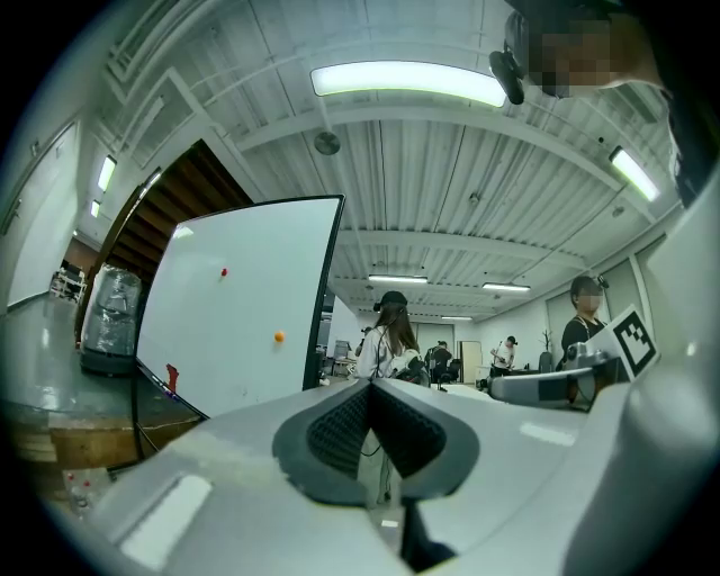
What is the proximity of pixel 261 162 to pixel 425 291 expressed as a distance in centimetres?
389.7

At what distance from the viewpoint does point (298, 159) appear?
4.706 feet

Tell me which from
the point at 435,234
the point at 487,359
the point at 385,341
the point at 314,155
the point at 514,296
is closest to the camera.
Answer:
the point at 385,341

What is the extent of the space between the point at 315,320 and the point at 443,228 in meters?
2.341

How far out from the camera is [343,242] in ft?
8.205

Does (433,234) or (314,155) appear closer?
(314,155)

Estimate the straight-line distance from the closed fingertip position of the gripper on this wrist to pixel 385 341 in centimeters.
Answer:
96.6

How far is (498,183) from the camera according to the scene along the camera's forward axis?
1352 millimetres

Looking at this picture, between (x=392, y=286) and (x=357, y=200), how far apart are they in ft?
7.942

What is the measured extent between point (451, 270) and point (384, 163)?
8.110ft

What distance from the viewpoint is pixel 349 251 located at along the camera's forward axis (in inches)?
119.64

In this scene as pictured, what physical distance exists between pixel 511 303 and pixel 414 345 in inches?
175.78

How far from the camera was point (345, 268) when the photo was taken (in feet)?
12.166

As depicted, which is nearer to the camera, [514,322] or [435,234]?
[435,234]

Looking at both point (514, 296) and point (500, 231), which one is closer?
point (500, 231)

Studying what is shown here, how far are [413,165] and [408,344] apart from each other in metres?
1.625

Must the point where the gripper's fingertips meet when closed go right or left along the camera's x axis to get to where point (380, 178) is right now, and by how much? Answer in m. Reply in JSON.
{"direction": "right", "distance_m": 0.185}

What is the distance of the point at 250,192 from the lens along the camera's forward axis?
1579mm

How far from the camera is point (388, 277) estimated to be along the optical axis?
3018 millimetres

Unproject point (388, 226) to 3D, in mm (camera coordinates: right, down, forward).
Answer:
(373, -894, 2325)

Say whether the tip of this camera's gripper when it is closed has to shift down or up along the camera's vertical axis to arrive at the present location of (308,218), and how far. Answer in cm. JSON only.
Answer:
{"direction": "up", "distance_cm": 30.9}

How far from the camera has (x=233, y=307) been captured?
0.490 metres

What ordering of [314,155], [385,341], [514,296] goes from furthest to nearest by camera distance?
[514,296], [314,155], [385,341]

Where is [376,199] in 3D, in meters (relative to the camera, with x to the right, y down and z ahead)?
(0.165, -1.078, 1.897)

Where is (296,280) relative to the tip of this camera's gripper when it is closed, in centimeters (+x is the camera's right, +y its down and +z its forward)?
(-20.9, -7.9, 38.6)

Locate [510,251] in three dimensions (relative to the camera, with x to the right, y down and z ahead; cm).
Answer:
(223.1, -57.1, 205.9)

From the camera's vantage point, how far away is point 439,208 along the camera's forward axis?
73.76 inches
